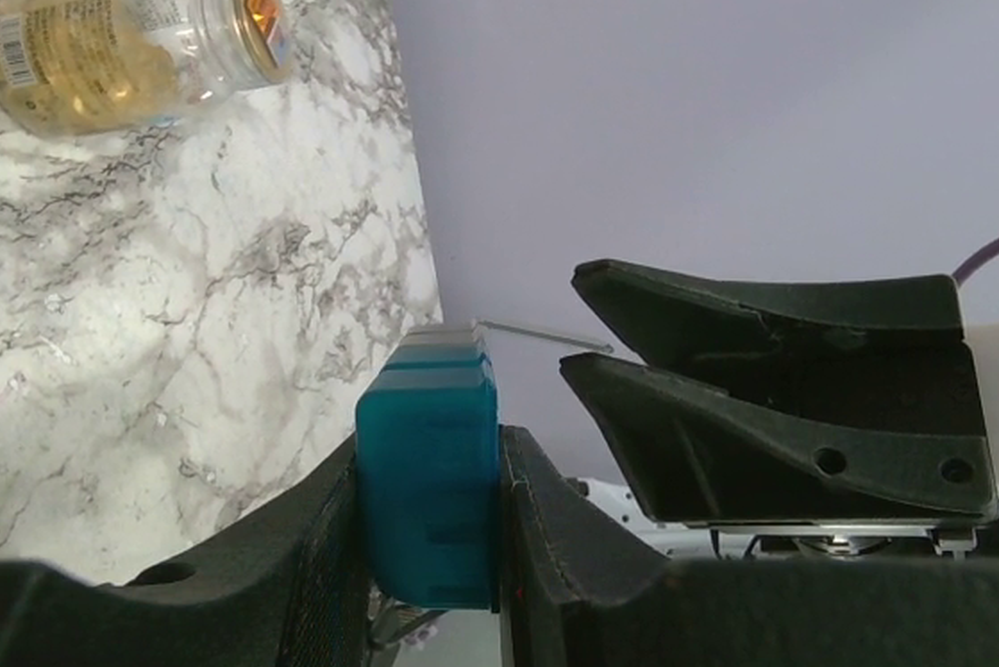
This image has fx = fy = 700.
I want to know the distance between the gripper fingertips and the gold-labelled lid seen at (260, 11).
16.5 cm.

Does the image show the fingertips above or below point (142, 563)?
Above.

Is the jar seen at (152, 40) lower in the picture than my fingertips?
Nope.

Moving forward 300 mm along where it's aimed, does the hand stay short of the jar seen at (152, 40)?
Nope.

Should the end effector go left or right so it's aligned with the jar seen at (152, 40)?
Left.

